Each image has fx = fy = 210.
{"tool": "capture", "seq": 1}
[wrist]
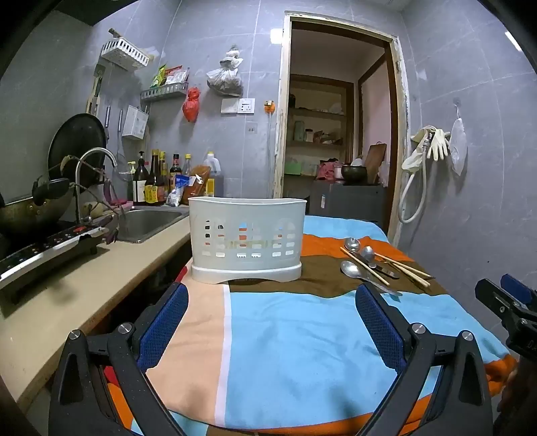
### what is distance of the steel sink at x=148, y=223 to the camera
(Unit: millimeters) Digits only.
793

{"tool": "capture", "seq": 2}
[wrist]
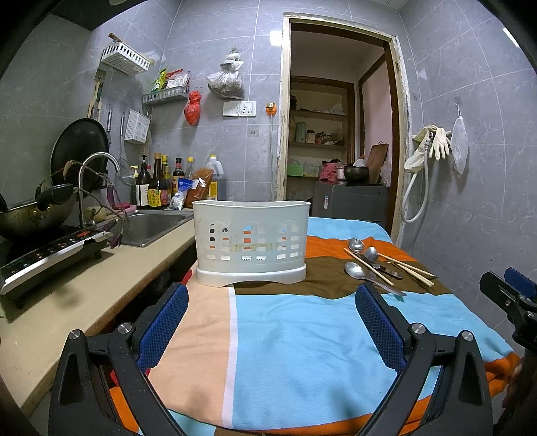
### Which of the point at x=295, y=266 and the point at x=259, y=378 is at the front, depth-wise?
point at x=259, y=378

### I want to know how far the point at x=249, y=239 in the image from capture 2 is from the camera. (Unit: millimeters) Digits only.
300

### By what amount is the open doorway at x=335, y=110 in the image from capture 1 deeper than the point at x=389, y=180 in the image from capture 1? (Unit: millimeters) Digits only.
927

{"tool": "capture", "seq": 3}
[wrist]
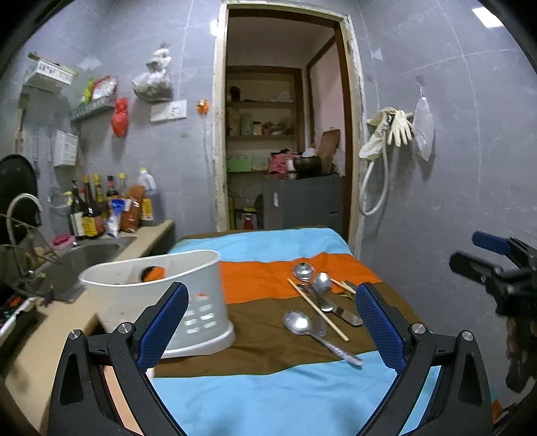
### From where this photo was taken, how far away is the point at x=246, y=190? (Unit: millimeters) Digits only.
2168

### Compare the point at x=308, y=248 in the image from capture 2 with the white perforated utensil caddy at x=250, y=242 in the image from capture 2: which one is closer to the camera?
white perforated utensil caddy at x=250, y=242 in the image from capture 2

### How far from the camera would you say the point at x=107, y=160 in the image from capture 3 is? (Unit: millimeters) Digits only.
737

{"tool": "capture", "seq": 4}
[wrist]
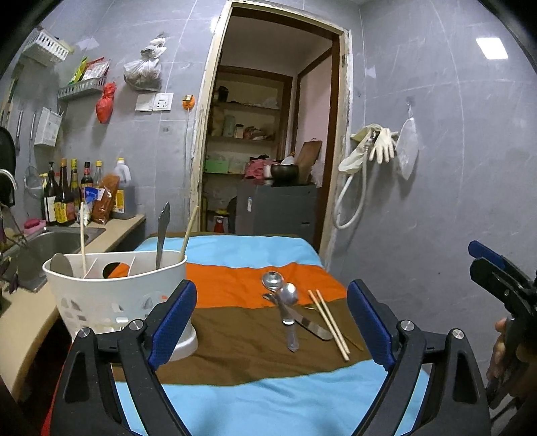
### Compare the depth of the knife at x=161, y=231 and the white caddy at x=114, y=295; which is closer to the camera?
white caddy

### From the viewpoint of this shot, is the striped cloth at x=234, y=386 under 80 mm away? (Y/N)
N

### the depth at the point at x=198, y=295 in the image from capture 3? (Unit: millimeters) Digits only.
212

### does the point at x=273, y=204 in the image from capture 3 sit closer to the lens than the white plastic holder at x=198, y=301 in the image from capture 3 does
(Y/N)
N

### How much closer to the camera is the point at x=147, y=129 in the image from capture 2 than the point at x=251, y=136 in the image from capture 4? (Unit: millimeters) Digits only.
1240

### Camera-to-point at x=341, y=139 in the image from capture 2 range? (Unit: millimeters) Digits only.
2161

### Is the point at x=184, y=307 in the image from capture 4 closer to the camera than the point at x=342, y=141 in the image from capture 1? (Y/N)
Y

